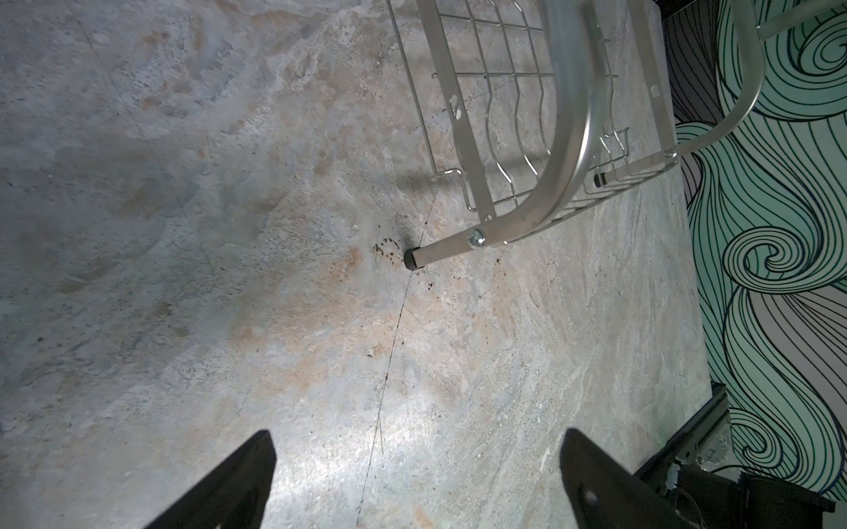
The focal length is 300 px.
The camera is 0.195 m above the table.
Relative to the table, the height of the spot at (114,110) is 0.000 m.
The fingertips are 0.111 m off the table.
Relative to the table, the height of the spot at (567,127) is 0.140 m.
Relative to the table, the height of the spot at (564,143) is 0.137 m.
